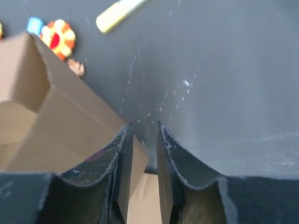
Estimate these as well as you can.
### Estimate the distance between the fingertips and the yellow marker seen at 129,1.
I'd put it at 25.1cm.

